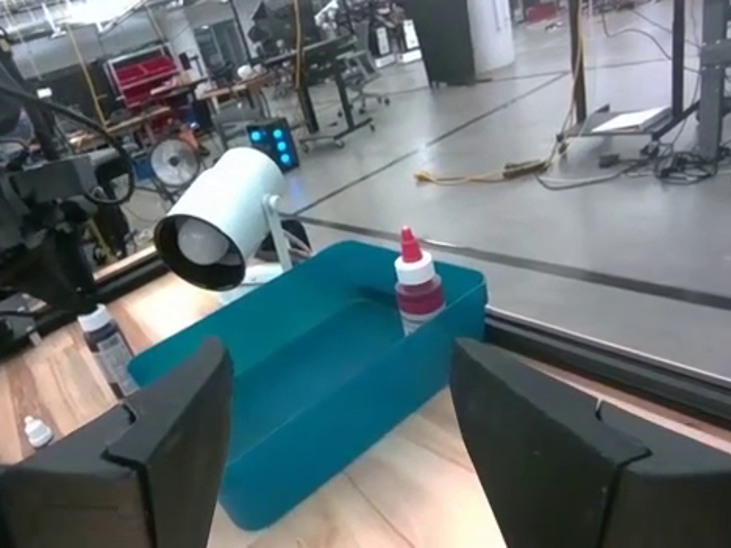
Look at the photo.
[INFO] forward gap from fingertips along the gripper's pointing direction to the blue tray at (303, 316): 0.37 meters.
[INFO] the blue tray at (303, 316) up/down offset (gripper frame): Down 0.17 meters.
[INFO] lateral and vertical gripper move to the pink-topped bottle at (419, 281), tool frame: Right 0.08 meters, down 0.08 meters.
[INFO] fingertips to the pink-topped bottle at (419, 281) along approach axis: 0.25 meters.
